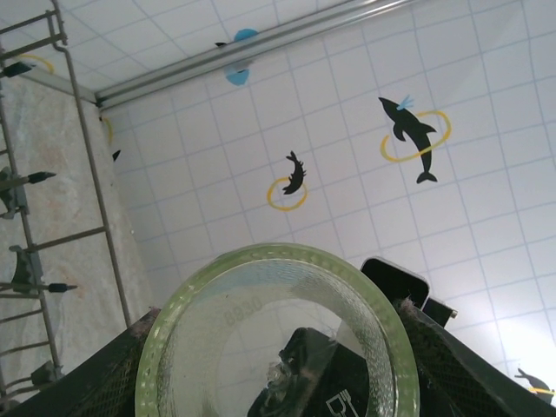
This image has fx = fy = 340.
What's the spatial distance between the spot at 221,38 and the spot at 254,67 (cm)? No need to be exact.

It comes to 8 cm.

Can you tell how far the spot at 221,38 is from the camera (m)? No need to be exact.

I'd say 0.61 m.

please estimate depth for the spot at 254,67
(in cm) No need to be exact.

Roughly 67 cm from the viewpoint.

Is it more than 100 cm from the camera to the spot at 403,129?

no

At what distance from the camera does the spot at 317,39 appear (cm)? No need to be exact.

Roughly 65 cm from the viewpoint.

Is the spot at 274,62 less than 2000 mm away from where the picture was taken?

yes

